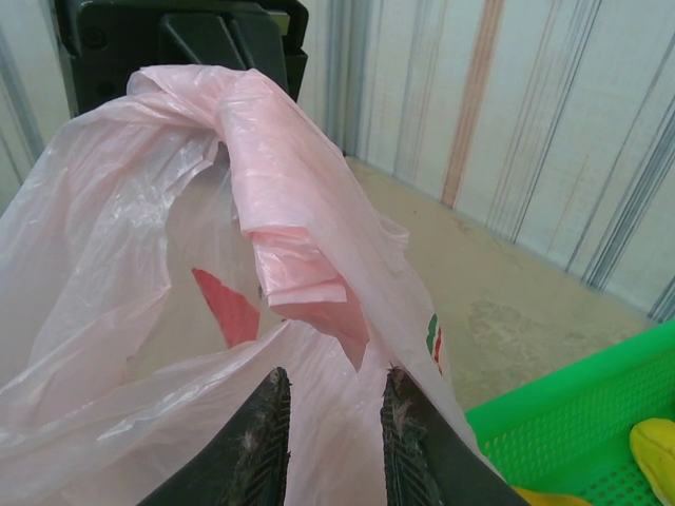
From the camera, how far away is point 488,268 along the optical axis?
562 mm

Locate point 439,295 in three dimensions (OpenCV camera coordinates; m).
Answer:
(0.128, 0.056, 0.510)

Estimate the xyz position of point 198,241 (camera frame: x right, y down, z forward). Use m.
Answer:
(-0.048, -0.003, 0.146)

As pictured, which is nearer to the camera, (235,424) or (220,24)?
(235,424)

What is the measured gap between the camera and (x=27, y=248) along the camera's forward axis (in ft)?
0.467

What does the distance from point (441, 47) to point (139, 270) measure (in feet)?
2.158

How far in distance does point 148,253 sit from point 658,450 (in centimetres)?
38.3

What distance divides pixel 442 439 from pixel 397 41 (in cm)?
77.8

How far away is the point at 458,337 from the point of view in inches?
17.78

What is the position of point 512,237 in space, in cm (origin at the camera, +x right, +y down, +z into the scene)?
(27.9, -2.0, 65.2)

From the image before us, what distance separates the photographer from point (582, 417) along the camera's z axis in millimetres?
307

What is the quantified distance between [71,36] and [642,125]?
55.8cm

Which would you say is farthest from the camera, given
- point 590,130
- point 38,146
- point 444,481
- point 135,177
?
point 38,146

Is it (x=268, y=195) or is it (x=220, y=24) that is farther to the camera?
(x=220, y=24)

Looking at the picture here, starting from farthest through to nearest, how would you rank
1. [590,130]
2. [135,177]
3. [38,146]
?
[38,146] > [590,130] > [135,177]

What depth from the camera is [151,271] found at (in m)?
0.141

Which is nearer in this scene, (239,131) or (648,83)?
(239,131)

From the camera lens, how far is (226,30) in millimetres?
146

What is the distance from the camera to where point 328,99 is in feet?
2.806

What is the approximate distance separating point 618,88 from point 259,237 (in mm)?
559

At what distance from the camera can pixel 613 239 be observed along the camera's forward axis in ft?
1.745

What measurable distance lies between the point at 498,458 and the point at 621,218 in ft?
1.286

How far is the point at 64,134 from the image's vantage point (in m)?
0.137
